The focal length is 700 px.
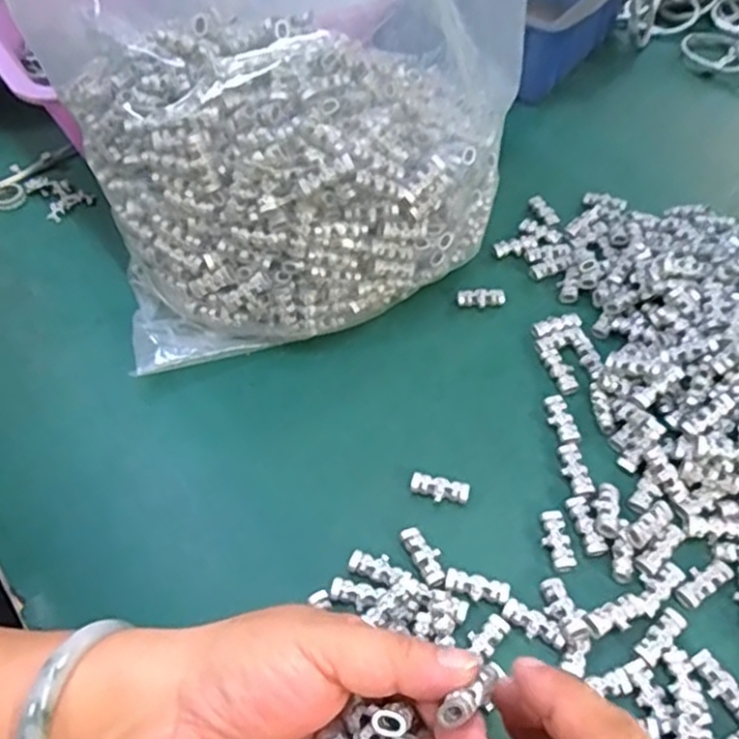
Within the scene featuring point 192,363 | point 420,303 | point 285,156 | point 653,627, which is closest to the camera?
point 653,627

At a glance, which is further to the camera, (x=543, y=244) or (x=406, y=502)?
(x=543, y=244)

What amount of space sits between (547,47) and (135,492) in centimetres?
47.1

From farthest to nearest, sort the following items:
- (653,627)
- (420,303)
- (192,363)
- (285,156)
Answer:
(420,303) > (192,363) > (285,156) > (653,627)

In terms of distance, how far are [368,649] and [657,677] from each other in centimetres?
15.1

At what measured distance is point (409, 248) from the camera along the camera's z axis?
39.9cm

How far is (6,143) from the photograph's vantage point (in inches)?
21.08

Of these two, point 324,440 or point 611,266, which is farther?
point 611,266

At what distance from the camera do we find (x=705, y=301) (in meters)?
0.399

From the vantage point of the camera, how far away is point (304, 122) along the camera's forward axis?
0.355 metres

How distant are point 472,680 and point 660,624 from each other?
5.25 inches

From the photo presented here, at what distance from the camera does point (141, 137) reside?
36.9 centimetres

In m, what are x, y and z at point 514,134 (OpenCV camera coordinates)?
(0.116, -0.189, 0.561)

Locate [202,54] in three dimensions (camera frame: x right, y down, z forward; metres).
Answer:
(-0.082, -0.154, 0.342)

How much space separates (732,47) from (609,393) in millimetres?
440

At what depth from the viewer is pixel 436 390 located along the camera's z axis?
412 mm

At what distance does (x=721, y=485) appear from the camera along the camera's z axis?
0.356 m

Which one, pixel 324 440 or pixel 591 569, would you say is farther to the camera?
pixel 324 440

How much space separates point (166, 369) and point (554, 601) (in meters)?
0.240

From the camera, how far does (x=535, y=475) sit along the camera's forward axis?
37.4cm

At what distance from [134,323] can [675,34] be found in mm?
566

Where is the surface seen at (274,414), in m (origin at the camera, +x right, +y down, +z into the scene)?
(-0.054, 0.025, 0.394)

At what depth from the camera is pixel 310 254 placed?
381 millimetres
